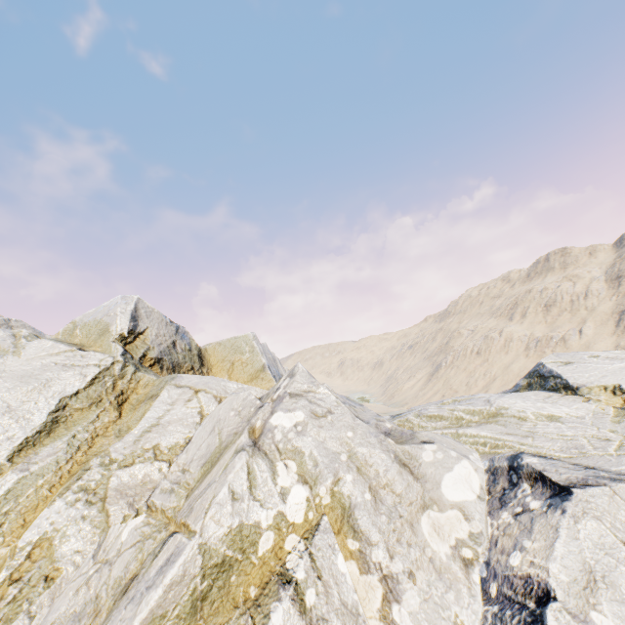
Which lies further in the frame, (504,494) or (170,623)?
(504,494)

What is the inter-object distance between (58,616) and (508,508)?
8388 millimetres

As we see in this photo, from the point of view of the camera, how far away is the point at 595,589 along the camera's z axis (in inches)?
149

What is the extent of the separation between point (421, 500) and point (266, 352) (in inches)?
576

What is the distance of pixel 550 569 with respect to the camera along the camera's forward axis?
3977 mm

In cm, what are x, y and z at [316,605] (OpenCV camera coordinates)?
(6, 370, 394)

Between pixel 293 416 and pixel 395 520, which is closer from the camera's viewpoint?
pixel 395 520

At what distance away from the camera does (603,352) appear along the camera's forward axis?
46.3 feet

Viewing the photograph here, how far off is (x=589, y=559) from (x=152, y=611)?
5.68 meters

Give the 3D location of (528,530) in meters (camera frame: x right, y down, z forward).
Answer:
(3.25, 3.28, 4.70)

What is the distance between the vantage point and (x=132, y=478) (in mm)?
8695

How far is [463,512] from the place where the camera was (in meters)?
4.61

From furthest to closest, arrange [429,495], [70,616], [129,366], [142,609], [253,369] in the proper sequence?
[253,369] → [129,366] → [70,616] → [429,495] → [142,609]

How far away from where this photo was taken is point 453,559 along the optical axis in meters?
4.18

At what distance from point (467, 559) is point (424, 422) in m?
10.7

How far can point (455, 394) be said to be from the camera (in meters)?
61.5

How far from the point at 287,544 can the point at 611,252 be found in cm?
10861

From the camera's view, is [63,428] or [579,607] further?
[63,428]

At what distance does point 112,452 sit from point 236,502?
6.26 m

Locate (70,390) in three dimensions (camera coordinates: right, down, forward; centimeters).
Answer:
(-791, 254, 1023)

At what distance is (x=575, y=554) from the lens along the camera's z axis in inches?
160

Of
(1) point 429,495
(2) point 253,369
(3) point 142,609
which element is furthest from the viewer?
(2) point 253,369

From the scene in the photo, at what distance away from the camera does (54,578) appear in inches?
272
